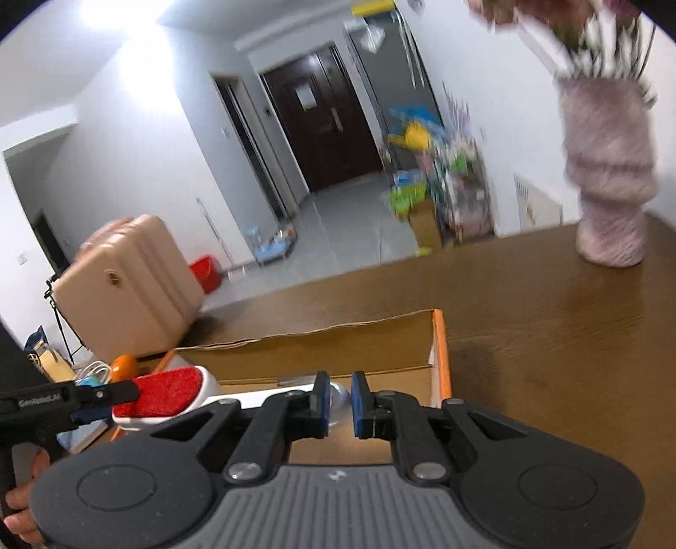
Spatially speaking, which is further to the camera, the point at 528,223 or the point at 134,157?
the point at 134,157

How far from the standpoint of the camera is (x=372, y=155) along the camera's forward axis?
13.440 feet

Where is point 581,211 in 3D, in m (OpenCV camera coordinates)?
(0.306, -0.118, 0.297)

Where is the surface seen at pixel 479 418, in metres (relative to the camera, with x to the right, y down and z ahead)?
(0.040, 0.032, 0.080)

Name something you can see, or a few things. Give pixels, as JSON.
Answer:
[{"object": "pale purple vase", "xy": [609, 186]}]

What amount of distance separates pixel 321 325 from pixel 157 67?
2.877 m

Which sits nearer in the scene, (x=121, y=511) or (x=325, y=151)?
(x=121, y=511)

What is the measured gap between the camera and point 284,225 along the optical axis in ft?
11.184

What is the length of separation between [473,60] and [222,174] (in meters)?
2.255

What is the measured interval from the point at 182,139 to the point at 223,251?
3.687ft

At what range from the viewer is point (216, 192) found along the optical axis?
2450 mm

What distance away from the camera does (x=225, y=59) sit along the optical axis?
2.741 meters

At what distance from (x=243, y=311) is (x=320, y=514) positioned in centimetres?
51.7

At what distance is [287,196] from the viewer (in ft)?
12.573

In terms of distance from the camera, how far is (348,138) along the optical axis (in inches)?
156.73

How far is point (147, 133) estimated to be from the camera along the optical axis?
6.920 feet

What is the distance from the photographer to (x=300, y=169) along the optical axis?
14.163 ft
